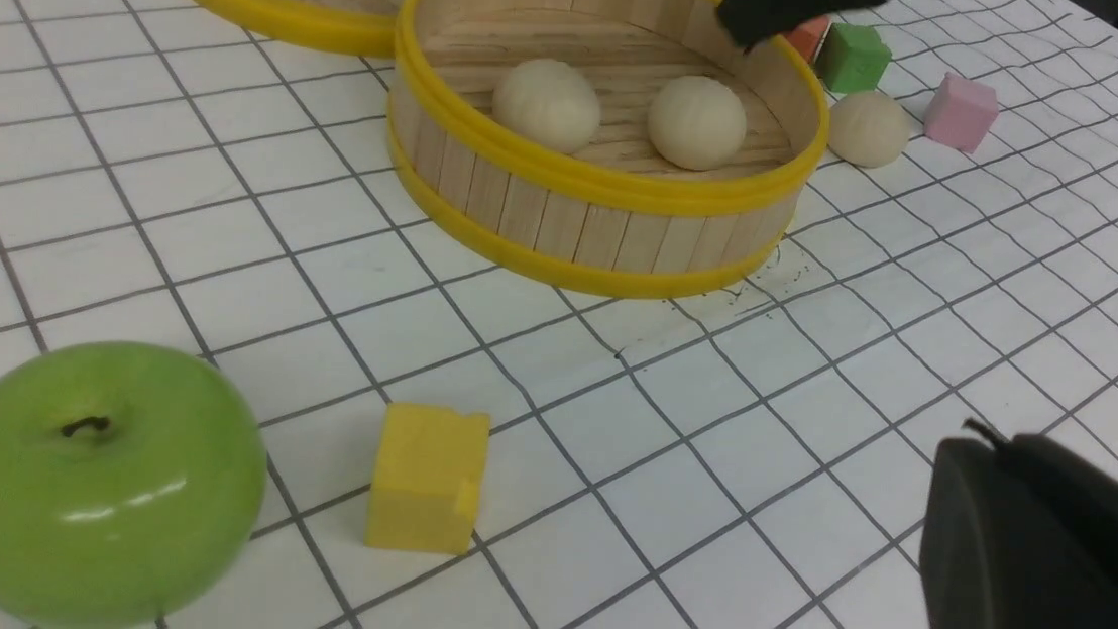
What's the pink cube at (963,110)'s width, in cm? Answer in JSON.
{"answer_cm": 4.2}
will need to grip the yellow cube at (424,491), how wide is it
Answer in cm. Answer in JSON.
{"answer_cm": 3.3}
I'm curious how wide the green block at (855,55) is. Answer in cm. Answer in JSON.
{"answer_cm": 4.5}
Could you check which is nearer to the camera, the yellow cube at (424,491) or the green block at (855,55)? Answer in JSON.
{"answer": "yellow cube"}
Checking: how far is the green apple at (128,453) from the green block at (855,55), in cm? Answer in JSON.
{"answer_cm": 51.4}
I need the length of the yellow cube at (424,491). Answer in cm. Answer in JSON.
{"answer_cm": 4.7}
